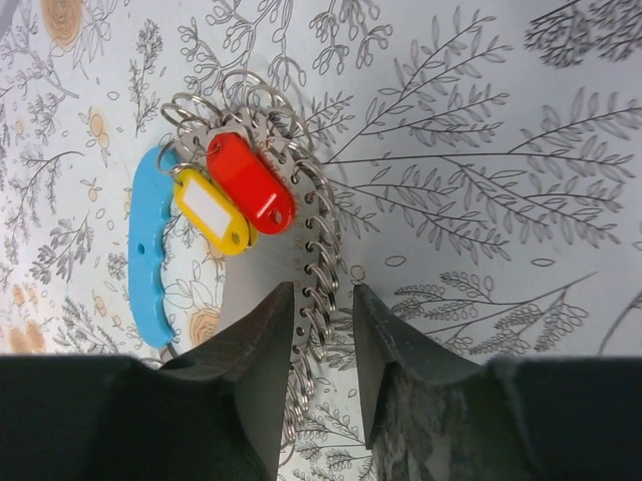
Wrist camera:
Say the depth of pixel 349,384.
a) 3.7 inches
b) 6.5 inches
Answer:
b) 6.5 inches
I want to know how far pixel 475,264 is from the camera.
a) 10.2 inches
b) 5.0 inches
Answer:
b) 5.0 inches
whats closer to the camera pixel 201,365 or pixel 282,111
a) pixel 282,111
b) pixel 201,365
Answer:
b) pixel 201,365
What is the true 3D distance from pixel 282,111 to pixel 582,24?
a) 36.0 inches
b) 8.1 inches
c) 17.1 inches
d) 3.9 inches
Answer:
d) 3.9 inches
